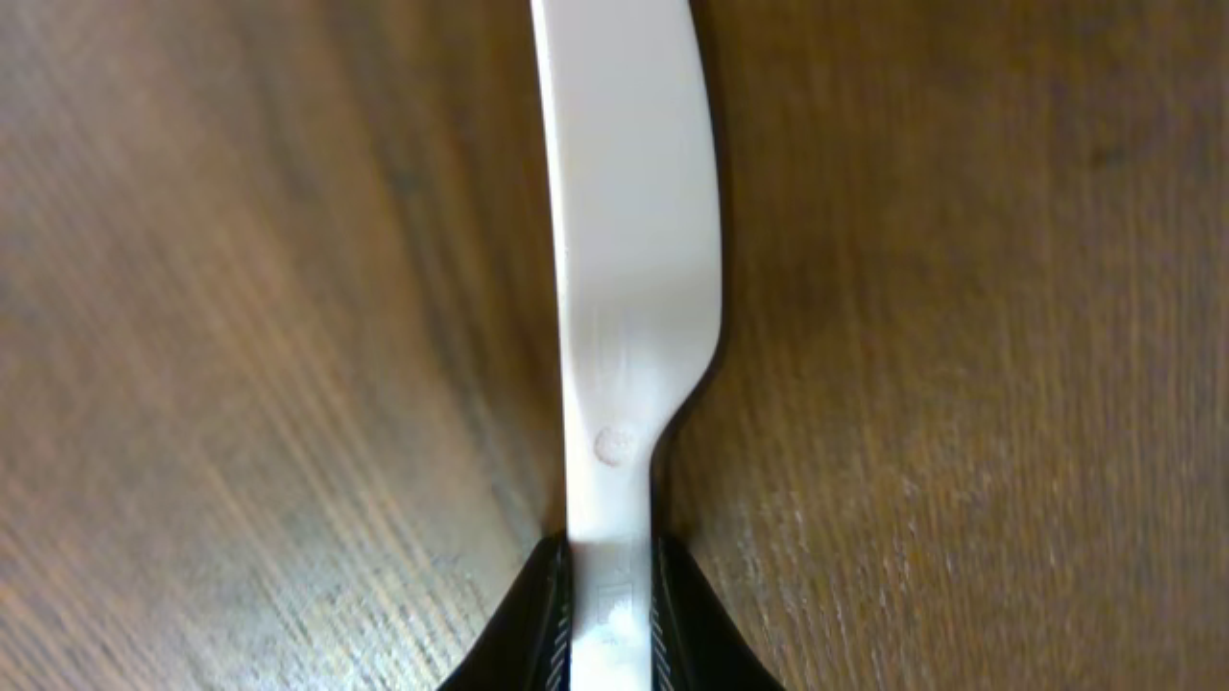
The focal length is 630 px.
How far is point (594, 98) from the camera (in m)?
0.076
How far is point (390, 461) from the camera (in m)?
0.089
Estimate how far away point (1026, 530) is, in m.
0.109
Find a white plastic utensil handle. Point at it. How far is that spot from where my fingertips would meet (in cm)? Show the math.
Where the fingertips would meet: at (611, 567), depth ≈ 9.5 cm
White plastic utensil handle: at (625, 104), depth ≈ 7.6 cm
Forward = object depth - fingertip depth = 7.6 - 9.5 = -1.9 cm
Right of the fingertips ≈ 0.2 cm
Down from the fingertips ≈ -6.3 cm
Straight-line distance = √(forward² + right² + down²) = √((-1.9)² + 0.2² + (-6.3)²) = 6.6 cm
